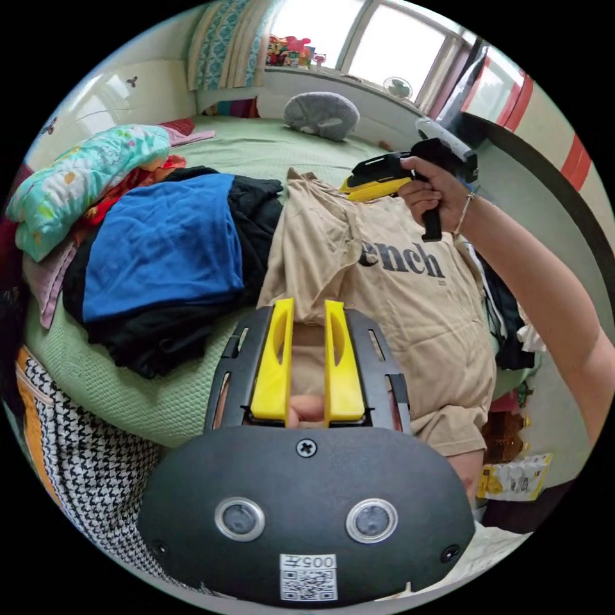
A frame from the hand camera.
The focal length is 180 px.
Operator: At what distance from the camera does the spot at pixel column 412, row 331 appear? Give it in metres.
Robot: 0.259 metres
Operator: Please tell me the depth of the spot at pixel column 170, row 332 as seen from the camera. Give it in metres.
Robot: 0.155 metres
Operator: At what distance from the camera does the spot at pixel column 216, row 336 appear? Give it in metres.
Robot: 0.200 metres
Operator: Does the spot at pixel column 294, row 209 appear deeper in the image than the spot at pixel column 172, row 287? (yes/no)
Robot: yes
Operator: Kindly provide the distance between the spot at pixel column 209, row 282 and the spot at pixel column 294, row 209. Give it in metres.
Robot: 0.187 metres
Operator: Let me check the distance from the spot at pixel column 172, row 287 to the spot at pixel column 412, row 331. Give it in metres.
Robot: 0.334 metres
